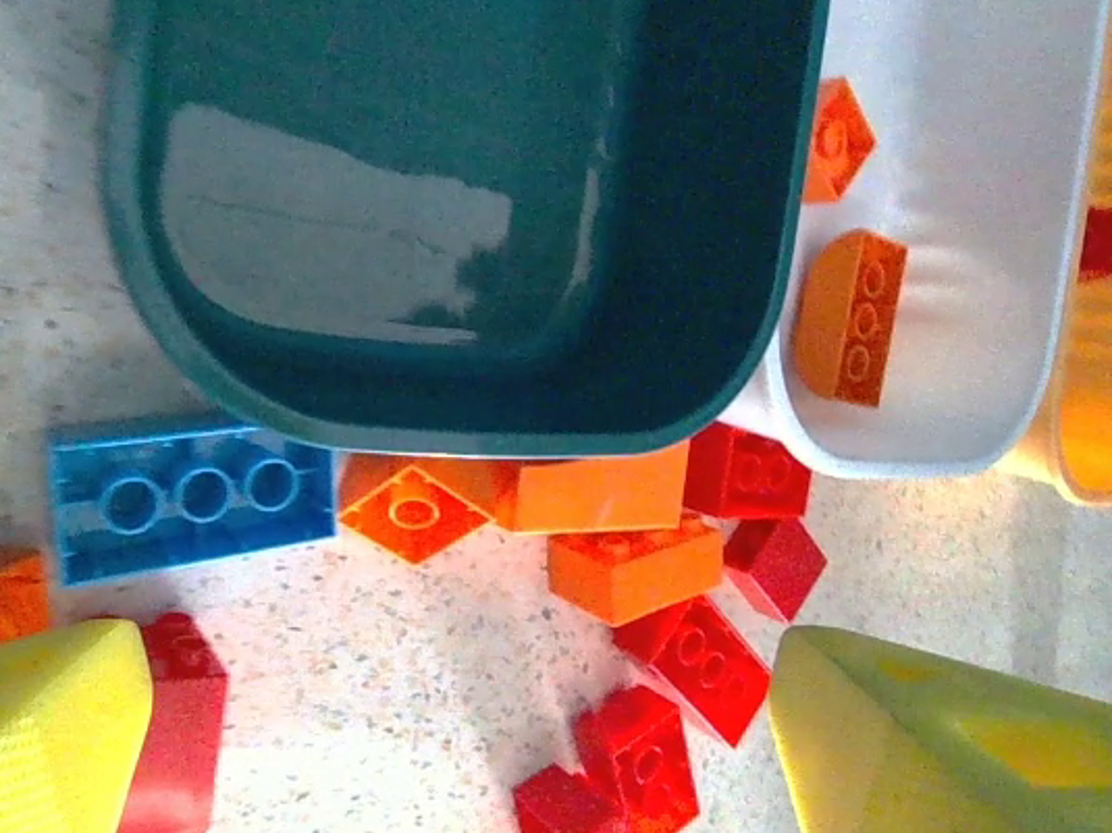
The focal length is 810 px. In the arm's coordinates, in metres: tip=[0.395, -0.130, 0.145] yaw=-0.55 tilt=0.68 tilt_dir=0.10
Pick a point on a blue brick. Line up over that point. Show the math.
Blue brick: at (152, 495)
Spot straight below the gripper: (205, 484)
Error right in the image ~ -0.012 m
Error up in the image ~ -0.001 m
Image right, in the arm's axes = (cos(yaw), sin(yaw)) = (cos(-0.55), sin(-0.55)) = (0.853, -0.523)
Image up, in the arm's axes = (-sin(yaw), cos(yaw)) = (0.523, 0.853)
Move = error right * image right + error up * image up = -0.012 * (0.853, -0.523) + (-0.001) * (0.523, 0.853) = (-0.011, 0.005) m
New position = tip + move = (0.395, -0.130) + (-0.011, 0.005) = (0.384, -0.125) m
Length of the move = sqrt((-0.011)**2 + 0.005**2) = 0.012 m
Already lined up (within 0.02 m)? 0.012 < 0.02, so yes
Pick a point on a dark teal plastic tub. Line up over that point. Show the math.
Dark teal plastic tub: at (458, 131)
Spot straight below the gripper: (205, 484)
Error right in the image ~ 0.074 m
Error up in the image ~ 0.089 m
Image right, in the arm's axes = (cos(yaw), sin(yaw)) = (cos(-0.55), sin(-0.55)) = (0.853, -0.523)
Image up, in the arm's axes = (-sin(yaw), cos(yaw)) = (0.523, 0.853)
Move = error right * image right + error up * image up = 0.074 * (0.853, -0.523) + 0.089 * (0.523, 0.853) = (0.110, 0.037) m
New position = tip + move = (0.395, -0.130) + (0.110, 0.037) = (0.505, -0.093) m
Length of the move = sqrt(0.110**2 + 0.037**2) = 0.116 m
Already lined up (within 0.02 m)? 0.116 >= 0.02, so no
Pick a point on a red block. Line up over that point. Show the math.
Red block: at (772, 557)
Spot straight below the gripper: (205, 484)
Error right in the image ~ 0.211 m
Error up in the image ~ -0.054 m
Image right, in the arm's axes = (cos(yaw), sin(yaw)) = (cos(-0.55), sin(-0.55)) = (0.853, -0.523)
Image up, in the arm's axes = (-sin(yaw), cos(yaw)) = (0.523, 0.853)
Move = error right * image right + error up * image up = 0.211 * (0.853, -0.523) + (-0.054) * (0.523, 0.853) = (0.152, -0.156) m
New position = tip + move = (0.395, -0.130) + (0.152, -0.156) = (0.547, -0.286) m
Length of the move = sqrt(0.152**2 + (-0.156)**2) = 0.218 m
Already lined up (within 0.02 m)? 0.218 >= 0.02, so no
